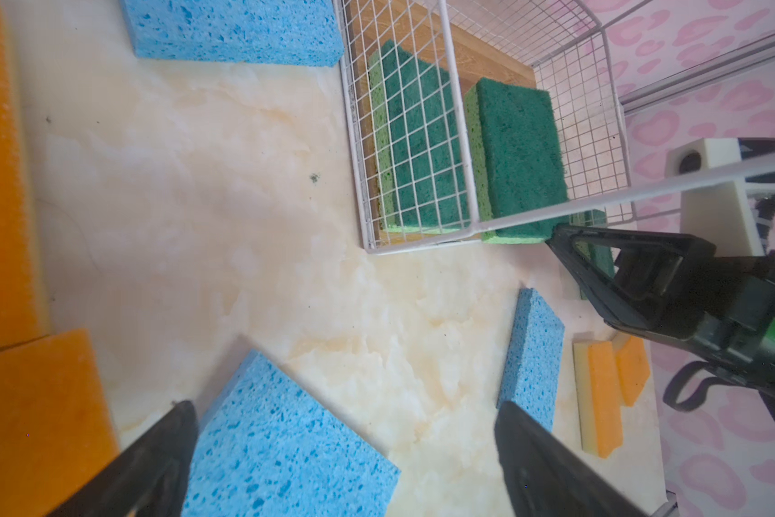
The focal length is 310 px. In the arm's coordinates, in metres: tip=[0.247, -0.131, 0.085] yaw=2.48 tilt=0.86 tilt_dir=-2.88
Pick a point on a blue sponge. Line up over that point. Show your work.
Blue sponge: pixel (286, 448)
Where the gripper would land: (261, 378)
Error right in the picture ~ 0.014 m
Error up in the picture ~ -0.032 m
Picture right, in the arm's axes = (cos(yaw), sin(yaw)) = (cos(2.48), sin(2.48)) = (-0.789, 0.614)
Picture up, in the arm's axes = (-sin(yaw), cos(yaw)) = (-0.614, -0.789)
Move = error right * picture right + error up * picture up = 0.014 * (-0.789, 0.614) + (-0.032) * (-0.614, -0.789) = (0.009, 0.034) m
Target = tip + move = (0.247, -0.131) + (0.009, 0.034) = (0.256, -0.097) m
Length of the move = sqrt(0.009**2 + 0.034**2) = 0.035 m
Already lined up (within 0.02 m)? 0.035 >= 0.02, so no
